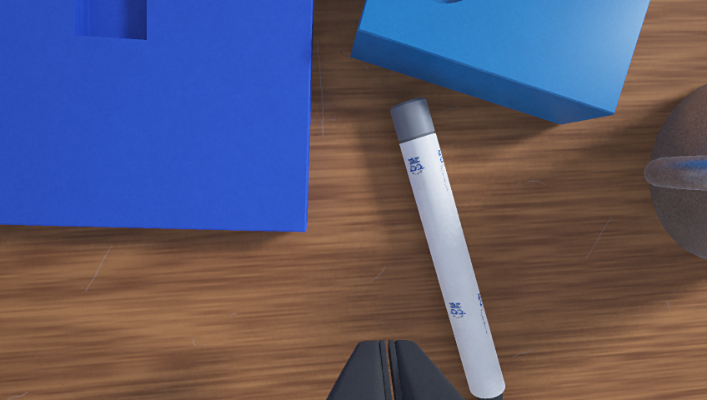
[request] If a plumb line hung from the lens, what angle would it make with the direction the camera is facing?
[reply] ~7 degrees.
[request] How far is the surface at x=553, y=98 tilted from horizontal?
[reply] ~89 degrees.
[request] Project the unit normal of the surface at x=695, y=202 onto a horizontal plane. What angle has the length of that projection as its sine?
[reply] ~90 degrees.
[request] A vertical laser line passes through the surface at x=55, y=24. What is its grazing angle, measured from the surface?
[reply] ~90 degrees.
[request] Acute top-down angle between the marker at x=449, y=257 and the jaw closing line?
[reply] ~74 degrees.
